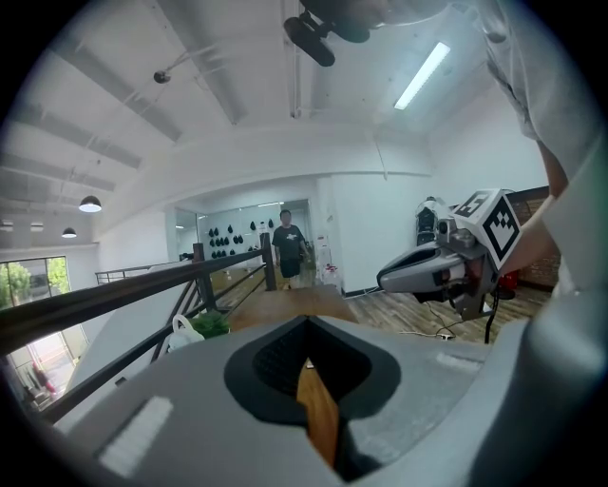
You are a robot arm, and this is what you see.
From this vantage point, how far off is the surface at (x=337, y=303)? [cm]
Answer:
67.7 cm
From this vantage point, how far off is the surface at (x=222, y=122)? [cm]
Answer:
204.5 cm
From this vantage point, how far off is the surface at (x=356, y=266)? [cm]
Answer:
231.5 cm
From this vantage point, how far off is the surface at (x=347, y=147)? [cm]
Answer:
222.0 cm
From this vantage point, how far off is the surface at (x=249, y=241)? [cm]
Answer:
413.0 cm
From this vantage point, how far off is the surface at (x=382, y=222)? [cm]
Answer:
229.6 cm
